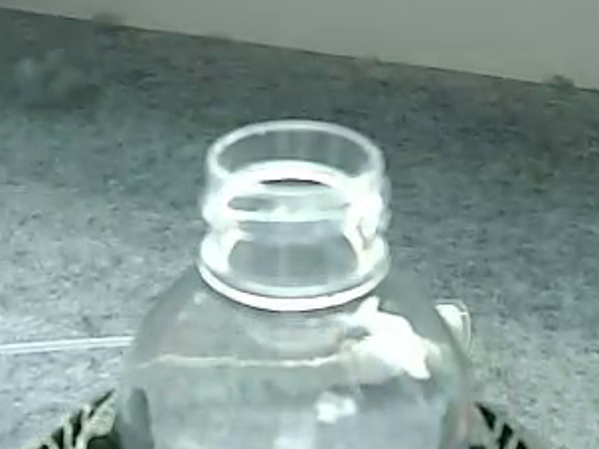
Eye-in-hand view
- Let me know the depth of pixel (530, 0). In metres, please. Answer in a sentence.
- Along the camera's viewing axis, pixel (530, 0) is 0.431 metres out.
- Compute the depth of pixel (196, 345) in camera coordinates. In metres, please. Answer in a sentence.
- Pixel (196, 345) is at a depth of 0.104 metres.
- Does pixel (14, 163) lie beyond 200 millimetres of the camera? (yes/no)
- yes
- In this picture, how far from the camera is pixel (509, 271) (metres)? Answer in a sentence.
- The distance from the camera to pixel (509, 271) is 0.330 metres.
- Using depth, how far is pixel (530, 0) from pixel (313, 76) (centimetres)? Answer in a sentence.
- distance from pixel (530, 0) to pixel (313, 76) is roughly 11.0 centimetres
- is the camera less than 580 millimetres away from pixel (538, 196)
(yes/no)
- yes
